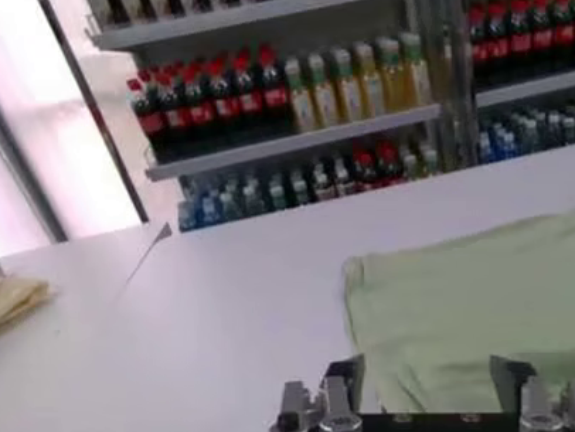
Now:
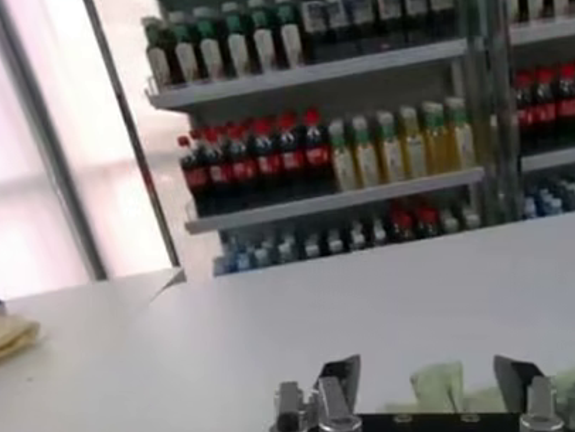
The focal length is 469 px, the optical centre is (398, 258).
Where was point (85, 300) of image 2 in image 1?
[79, 256]
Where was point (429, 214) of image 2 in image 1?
[389, 151]
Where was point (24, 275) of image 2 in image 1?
out of view
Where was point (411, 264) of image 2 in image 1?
[381, 210]
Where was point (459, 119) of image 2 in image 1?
[415, 56]
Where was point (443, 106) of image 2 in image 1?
[399, 43]
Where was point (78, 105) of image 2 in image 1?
[1, 41]
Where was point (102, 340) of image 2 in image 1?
[111, 292]
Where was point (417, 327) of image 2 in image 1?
[392, 267]
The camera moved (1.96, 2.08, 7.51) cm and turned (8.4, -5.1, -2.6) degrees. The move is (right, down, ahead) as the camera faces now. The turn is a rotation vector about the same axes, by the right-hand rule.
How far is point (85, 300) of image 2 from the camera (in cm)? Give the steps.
Same point in image 1: (79, 256)
Lens distortion: small
Without the rotation = (79, 256) rotated by (-8.4, 5.1, 2.6) degrees = (133, 311)
Shift in x = 133 − 85 = 48 px
Pixels from centre = 133 − 398 = -265 px
Depth = (focal length × move right − pixels from centre × move ahead) / shift = (469 × 1.96 − (-265) × 7.51) / 48 = (919.24 − (-1990.15)) / 48 = 2909.39 / 48 = 60.6 cm
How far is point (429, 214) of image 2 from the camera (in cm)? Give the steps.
Same point in image 1: (389, 151)
Lens distortion: small
Without the rotation = (389, 151) rotated by (-8.4, 5.1, 2.6) degrees = (434, 222)
Shift in y = 222 − 214 = 8 px, too small to triangulate
Depth ≈ 145.0 cm
